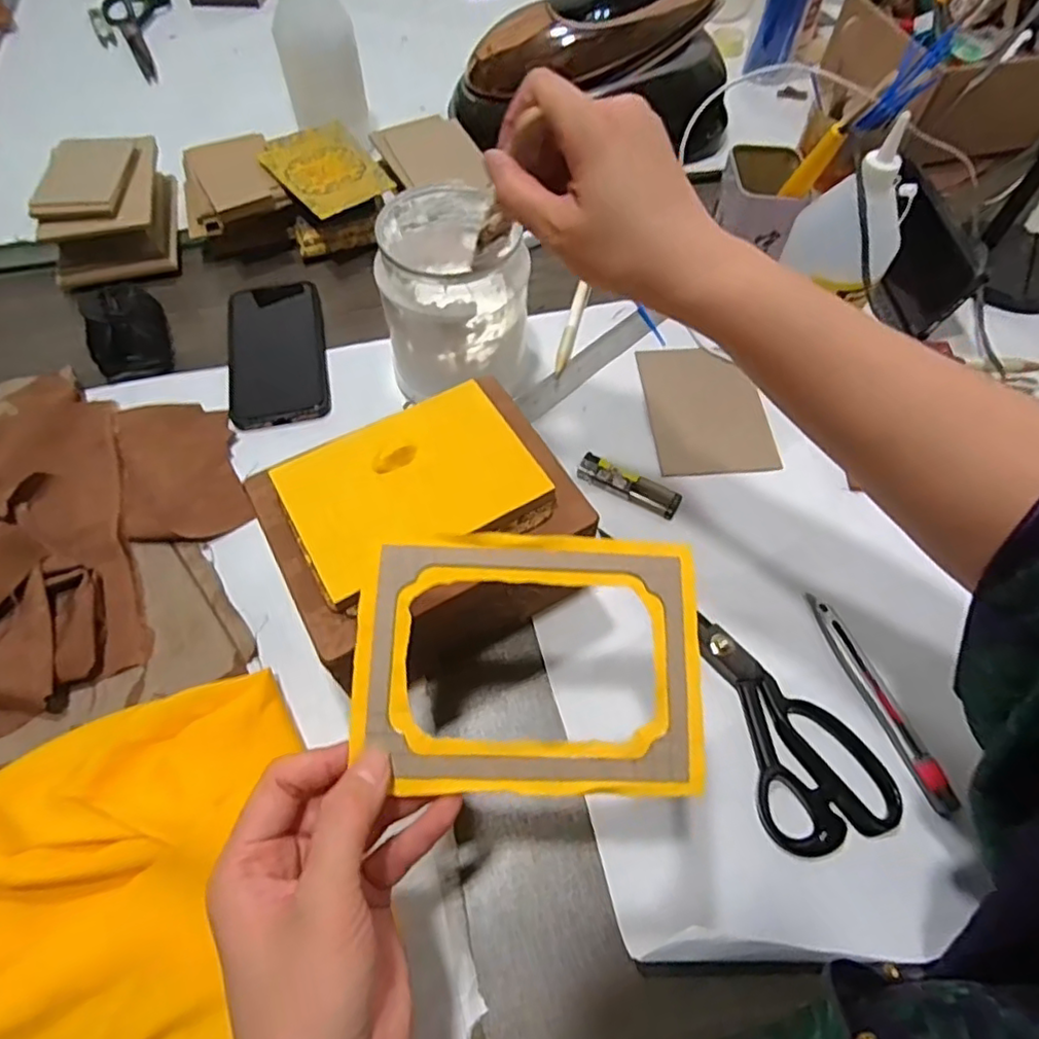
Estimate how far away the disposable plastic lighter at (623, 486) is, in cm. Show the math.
Edges: (581, 461), (678, 509)
Real size parallel to the image plane ≈ 8.4 cm
Size in the image = √((678 - 581)² + (509 - 461)²) = 108 px
Focal length ≈ 640 px
Distance = focal length × real size / size in the image = 640 × 8.4 / 108 = 49.8 cm
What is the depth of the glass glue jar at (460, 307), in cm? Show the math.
Edges: (433, 184), (431, 396)
Real size parallel to the image plane ≈ 16.8 cm
Size in the image = √((433 - 431)² + (396 - 184)²) = 212 px
Distance = focal length × real size / size in the image = 640 × 16.8 / 212 = 50.7 cm
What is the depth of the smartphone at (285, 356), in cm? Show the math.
Edges: (279, 285), (279, 425)
Real size parallel to the image plane ≈ 12.4 cm
Size in the image = 425 - 285 = 140 px
Distance = focal length × real size / size in the image = 640 × 12.4 / 140 = 56.7 cm
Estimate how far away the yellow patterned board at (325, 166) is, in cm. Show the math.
Edges: (258, 156), (393, 186)
Real size parallel to the image plane ≈ 13.2 cm
Size in the image = √((393 - 258)² + (186 - 156)²) = 138 px
Distance = focal length × real size / size in the image = 640 × 13.2 / 138 = 61.2 cm
